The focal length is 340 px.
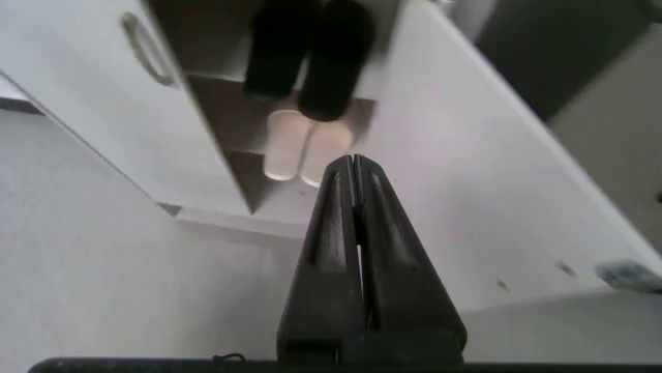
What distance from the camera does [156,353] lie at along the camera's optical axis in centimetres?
86.2

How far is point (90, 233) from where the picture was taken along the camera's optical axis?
99.6cm

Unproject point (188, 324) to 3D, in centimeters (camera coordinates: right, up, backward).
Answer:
(-37.2, -37.1, -89.3)

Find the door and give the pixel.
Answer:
[486,176]

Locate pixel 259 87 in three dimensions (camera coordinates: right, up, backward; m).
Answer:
(-0.103, 0.147, -0.504)

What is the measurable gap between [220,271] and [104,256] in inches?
13.59

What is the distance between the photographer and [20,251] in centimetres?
97.4

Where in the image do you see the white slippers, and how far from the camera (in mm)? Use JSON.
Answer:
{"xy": [305, 150], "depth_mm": 686}

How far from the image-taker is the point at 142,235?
3.254ft

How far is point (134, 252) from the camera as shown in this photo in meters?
0.971

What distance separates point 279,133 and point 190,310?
563 millimetres

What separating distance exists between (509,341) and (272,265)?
671 mm

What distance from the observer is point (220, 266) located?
0.948 metres

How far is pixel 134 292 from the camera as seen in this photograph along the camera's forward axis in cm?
92.3

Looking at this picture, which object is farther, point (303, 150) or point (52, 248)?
point (52, 248)

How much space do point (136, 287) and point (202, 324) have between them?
21.9 centimetres

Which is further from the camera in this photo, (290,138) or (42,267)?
(42,267)

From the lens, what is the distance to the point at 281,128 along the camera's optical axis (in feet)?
2.269
